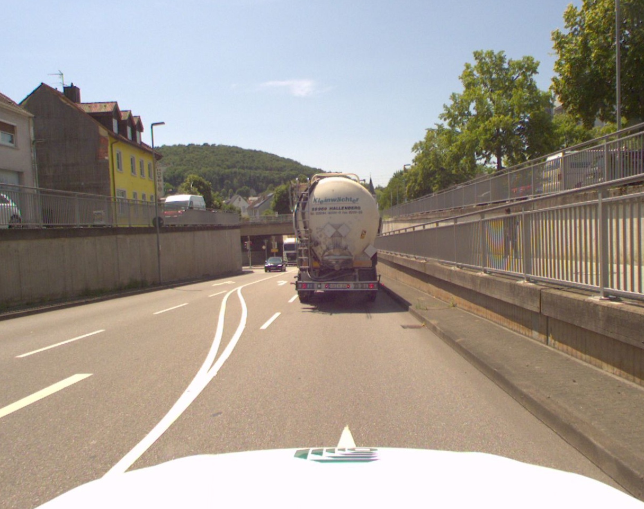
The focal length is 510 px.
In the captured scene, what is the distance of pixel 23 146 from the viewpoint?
28942 mm

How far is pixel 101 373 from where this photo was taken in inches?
271

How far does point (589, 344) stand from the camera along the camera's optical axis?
19.7 feet

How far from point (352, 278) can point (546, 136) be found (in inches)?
737

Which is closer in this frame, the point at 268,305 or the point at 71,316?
the point at 71,316

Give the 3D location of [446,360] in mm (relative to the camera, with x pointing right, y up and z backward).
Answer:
(1782, -1487, -7286)

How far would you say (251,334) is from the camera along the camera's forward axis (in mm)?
9983

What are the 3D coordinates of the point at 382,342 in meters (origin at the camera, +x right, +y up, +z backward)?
(1.04, -1.50, -8.83)

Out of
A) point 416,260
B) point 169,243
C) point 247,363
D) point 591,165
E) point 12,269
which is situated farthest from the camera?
point 169,243

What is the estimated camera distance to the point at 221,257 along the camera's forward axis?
42314 mm

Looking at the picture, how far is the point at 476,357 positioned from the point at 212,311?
9205mm

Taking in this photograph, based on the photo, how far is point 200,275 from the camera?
1414 inches

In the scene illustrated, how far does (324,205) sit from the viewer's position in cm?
1428

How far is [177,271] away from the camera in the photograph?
30.8 m

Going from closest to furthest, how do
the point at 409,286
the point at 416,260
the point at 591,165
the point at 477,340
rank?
the point at 477,340, the point at 591,165, the point at 416,260, the point at 409,286

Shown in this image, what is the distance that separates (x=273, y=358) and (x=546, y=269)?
165 inches

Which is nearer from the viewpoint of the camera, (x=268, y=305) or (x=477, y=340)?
(x=477, y=340)

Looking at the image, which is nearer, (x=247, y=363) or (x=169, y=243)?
(x=247, y=363)

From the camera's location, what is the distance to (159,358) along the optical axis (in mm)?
7688

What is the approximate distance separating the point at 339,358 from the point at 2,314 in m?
10.3

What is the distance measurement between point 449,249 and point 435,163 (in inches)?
1290

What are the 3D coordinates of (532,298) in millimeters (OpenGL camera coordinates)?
(3122, -641, -7536)

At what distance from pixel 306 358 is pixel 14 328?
7.65 metres
